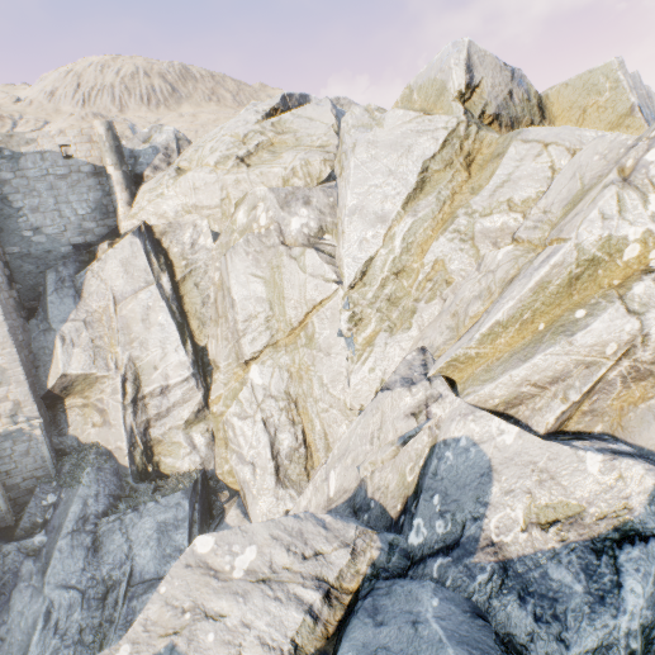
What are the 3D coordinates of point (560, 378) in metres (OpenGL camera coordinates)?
(4.32, -0.93, -7.20)

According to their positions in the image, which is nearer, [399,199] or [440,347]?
[440,347]

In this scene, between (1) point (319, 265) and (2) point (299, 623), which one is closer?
(2) point (299, 623)

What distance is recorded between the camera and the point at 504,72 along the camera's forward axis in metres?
15.9

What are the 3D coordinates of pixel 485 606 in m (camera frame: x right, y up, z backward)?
(2.14, -3.74, -5.35)

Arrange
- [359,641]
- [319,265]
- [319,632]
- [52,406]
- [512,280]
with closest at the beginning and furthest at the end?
1. [359,641]
2. [319,632]
3. [512,280]
4. [319,265]
5. [52,406]

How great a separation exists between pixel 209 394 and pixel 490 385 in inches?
615

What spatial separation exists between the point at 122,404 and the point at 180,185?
11765 millimetres

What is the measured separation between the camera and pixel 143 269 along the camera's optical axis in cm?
2189

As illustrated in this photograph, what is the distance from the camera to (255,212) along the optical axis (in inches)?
750

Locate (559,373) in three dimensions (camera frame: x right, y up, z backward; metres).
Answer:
(4.28, -0.84, -7.17)

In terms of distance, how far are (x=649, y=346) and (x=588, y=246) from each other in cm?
214

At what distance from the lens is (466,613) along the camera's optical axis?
17.5ft

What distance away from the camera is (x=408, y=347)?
1291 centimetres

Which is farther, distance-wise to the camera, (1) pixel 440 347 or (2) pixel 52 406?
(2) pixel 52 406

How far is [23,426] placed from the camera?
21192mm

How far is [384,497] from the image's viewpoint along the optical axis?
8.84 m

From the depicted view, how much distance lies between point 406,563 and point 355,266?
9813 mm

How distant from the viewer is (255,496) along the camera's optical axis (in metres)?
16.0

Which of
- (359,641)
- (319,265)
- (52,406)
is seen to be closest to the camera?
(359,641)

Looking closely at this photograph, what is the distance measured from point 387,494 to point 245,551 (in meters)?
3.09

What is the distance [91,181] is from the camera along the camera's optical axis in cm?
2361

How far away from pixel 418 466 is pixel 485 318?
143 inches
